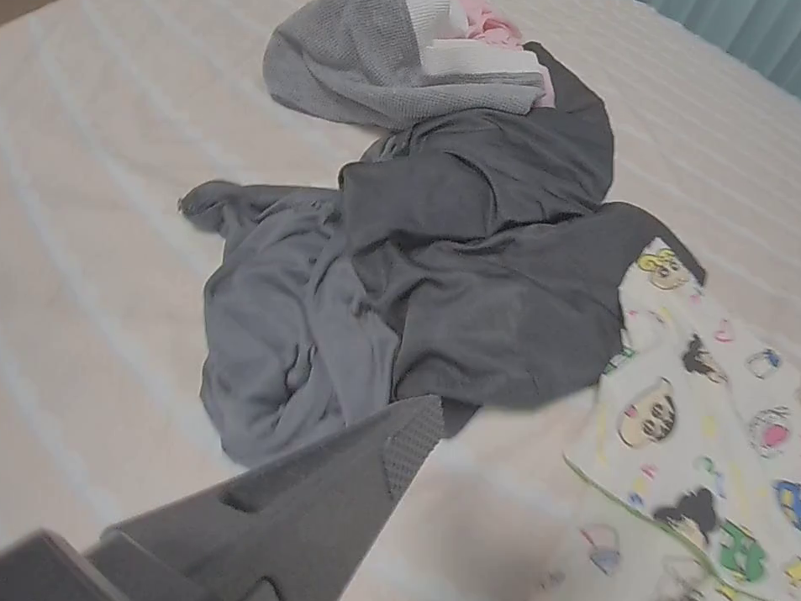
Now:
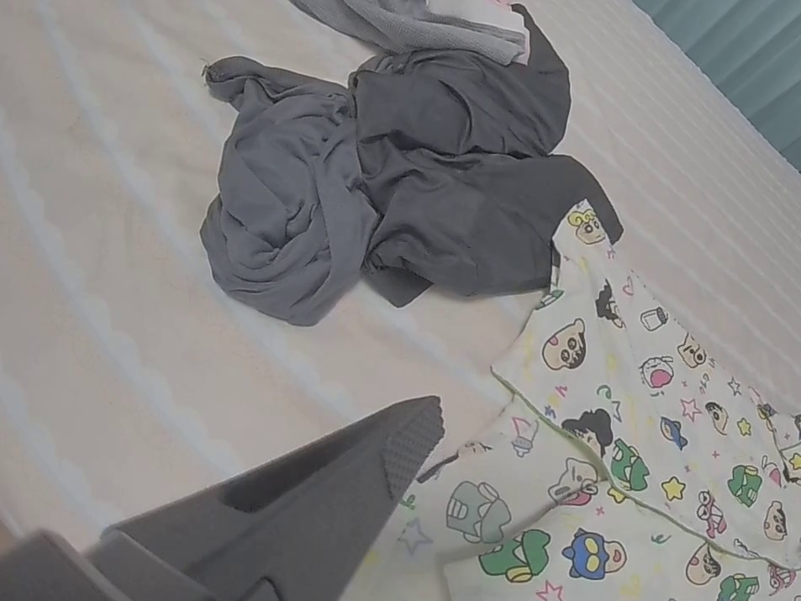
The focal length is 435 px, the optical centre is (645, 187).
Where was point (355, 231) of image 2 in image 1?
[372, 365]
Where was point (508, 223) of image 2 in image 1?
[564, 307]
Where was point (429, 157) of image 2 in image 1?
[450, 250]
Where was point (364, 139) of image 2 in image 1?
[359, 252]
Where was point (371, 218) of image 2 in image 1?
[390, 342]
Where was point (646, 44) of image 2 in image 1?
[684, 52]
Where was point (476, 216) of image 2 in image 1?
[519, 313]
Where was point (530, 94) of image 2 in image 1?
[563, 141]
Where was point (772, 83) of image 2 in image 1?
out of view
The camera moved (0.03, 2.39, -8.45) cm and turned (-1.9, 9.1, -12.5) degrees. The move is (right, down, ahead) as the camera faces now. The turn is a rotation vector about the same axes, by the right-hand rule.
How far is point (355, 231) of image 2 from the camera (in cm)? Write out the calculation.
Same point in image 1: (372, 365)
Lens distortion: too large to triangulate
Depth ~ 26.1 cm
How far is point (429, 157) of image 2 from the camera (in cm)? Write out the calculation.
Same point in image 1: (450, 250)
Lens distortion: too large to triangulate
Depth ~ 32.9 cm
